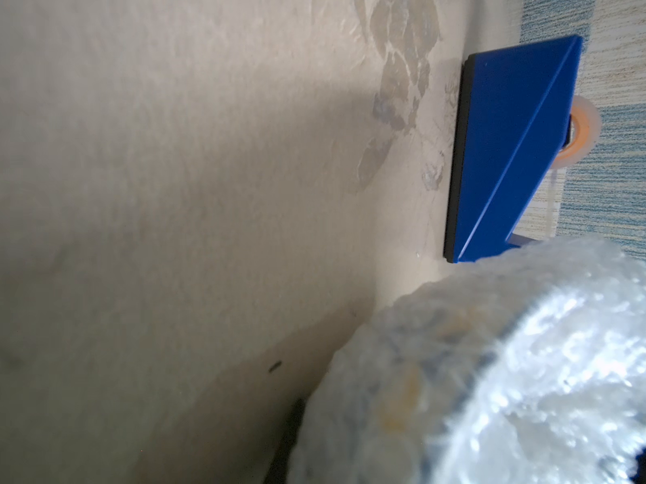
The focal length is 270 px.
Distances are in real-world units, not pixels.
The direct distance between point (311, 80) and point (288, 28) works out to 12 mm.
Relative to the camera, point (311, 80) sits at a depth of 71 mm.
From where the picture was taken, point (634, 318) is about 69 mm away.
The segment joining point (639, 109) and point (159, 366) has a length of 704 mm.
